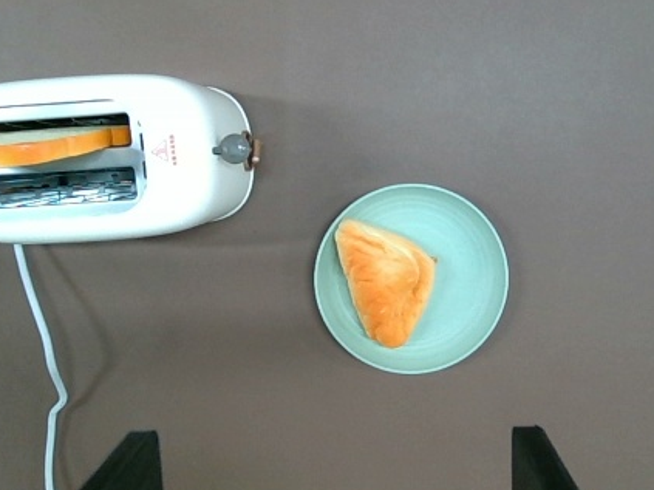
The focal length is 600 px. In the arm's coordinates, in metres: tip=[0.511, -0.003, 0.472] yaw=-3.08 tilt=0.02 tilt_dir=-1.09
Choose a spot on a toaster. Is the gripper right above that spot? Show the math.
Toaster: at (175, 158)
Going straight down, the gripper lands at: (376, 221)
Error right in the image ≈ -0.153 m
Error up in the image ≈ 0.069 m
Image right, in the arm's axes = (cos(yaw), sin(yaw)) = (cos(-3.08), sin(-3.08)) = (-0.998, -0.062)
Image up, in the arm's axes = (-sin(yaw), cos(yaw)) = (0.062, -0.998)
Move = error right × image right + error up × image up = -0.153 × (-0.998, -0.062) + 0.069 × (0.062, -0.998) = (0.157, -0.059) m
Target = tip + move = (0.511, -0.003) + (0.157, -0.059) = (0.668, -0.062) m
Length of the move = √(0.157² + (-0.059)²) = 0.168 m
Lined up (within 0.02 m)? 0.168 ≥ 0.02, so no
